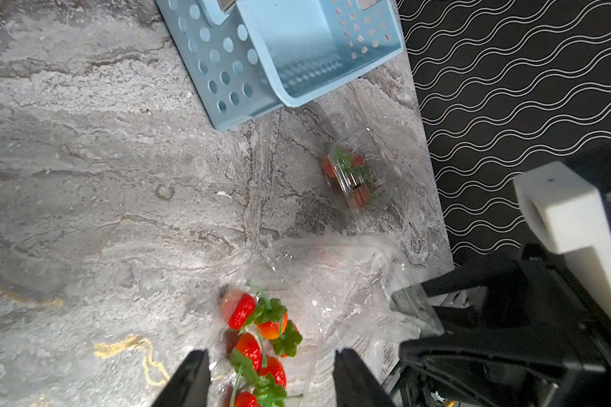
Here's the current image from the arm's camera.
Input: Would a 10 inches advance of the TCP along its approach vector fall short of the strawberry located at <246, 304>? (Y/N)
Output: N
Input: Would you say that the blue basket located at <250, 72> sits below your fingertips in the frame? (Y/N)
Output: N
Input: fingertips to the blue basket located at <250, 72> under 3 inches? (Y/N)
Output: N
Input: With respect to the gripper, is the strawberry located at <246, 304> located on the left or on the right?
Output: left
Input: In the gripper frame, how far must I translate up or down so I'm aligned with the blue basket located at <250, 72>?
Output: up 2.7 inches
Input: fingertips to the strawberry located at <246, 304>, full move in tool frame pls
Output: left 0.9 inches; down 3.3 inches; forward 4.4 inches
